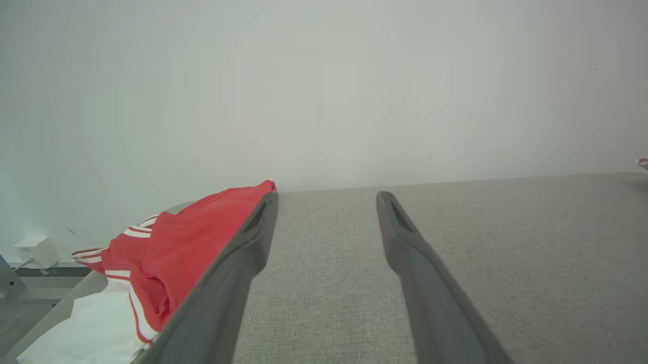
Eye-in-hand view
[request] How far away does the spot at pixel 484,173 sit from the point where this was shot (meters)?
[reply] 0.640 meters
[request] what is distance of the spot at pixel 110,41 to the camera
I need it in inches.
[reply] 19.9 inches
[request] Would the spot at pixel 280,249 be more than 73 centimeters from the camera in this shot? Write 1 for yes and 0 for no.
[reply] 0
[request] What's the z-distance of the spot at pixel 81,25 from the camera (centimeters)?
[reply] 49.1 centimeters
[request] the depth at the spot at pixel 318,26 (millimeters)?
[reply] 512 millimeters
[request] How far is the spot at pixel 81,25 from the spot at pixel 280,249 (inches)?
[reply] 26.6 inches
